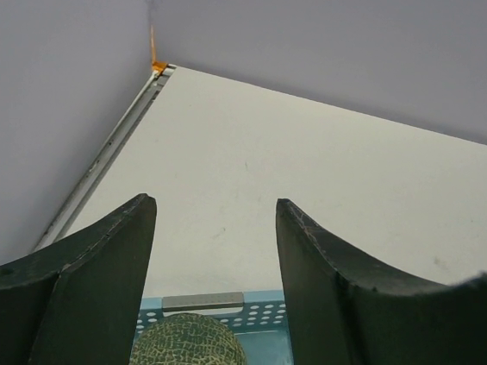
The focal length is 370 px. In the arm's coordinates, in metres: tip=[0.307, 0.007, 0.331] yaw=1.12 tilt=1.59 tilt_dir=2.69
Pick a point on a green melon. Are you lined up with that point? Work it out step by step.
Green melon: at (189, 339)
Going straight down, the gripper lands at: (202, 346)
Offset right in the image ≈ -0.011 m
Offset up in the image ≈ 0.005 m
Image right, in the arm's axes = (cos(yaw), sin(yaw)) = (cos(1.12), sin(1.12)) = (0.436, 0.900)
Image up, in the arm's axes = (-sin(yaw), cos(yaw)) = (-0.900, 0.436)
Move = offset right × image right + offset up × image up = -0.011 × (0.436, 0.900) + 0.005 × (-0.900, 0.436) = (-0.009, -0.008) m
Goal = tip + move = (0.307, 0.007) + (-0.009, -0.008) = (0.298, -0.001) m
Distance to move = √((-0.009)² + (-0.008)²) = 0.012 m
Lined up (within 0.02 m)? 0.012 < 0.02, so yes
